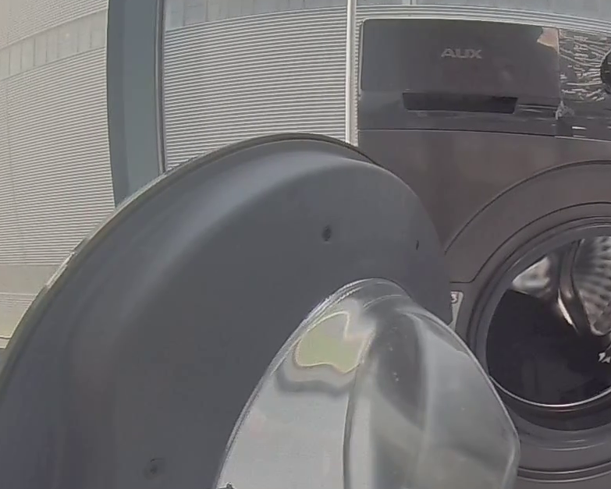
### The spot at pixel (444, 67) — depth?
Depth: 39.1 centimeters.

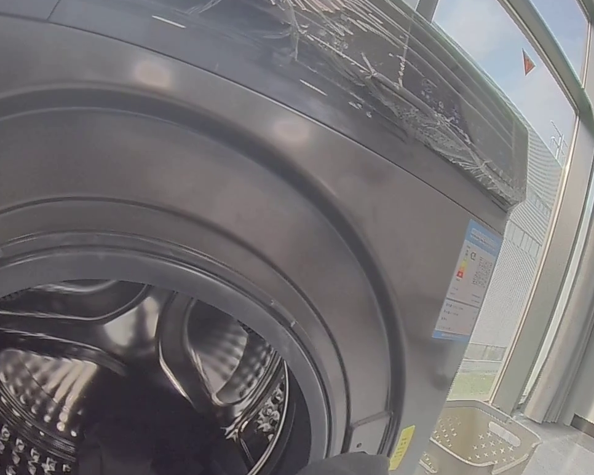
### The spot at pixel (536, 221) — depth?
Depth: 148.6 centimeters.

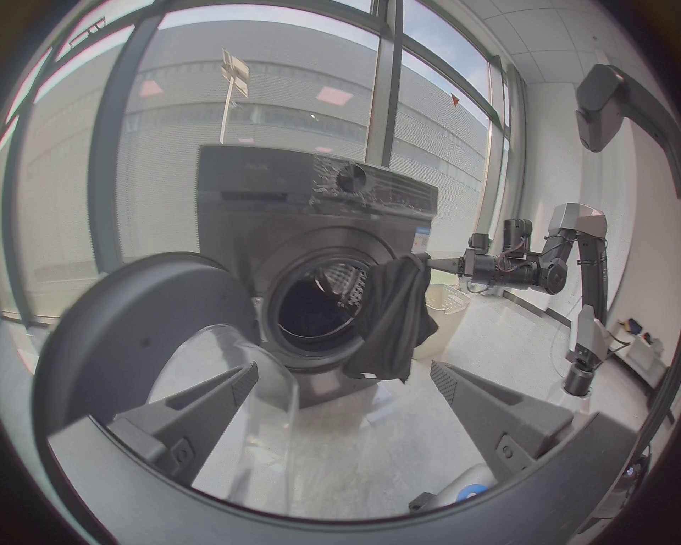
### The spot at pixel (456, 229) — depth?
Depth: 158.7 centimeters.

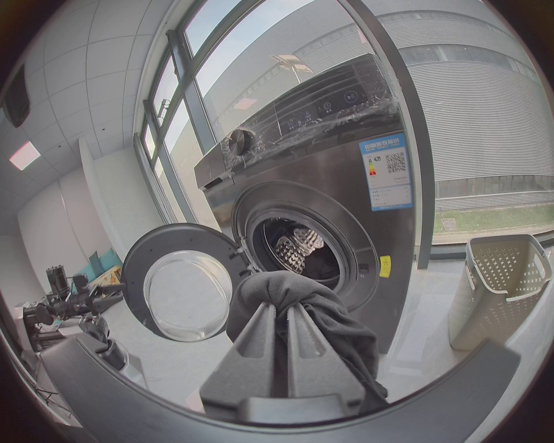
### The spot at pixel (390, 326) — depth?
Depth: 30.1 centimeters.

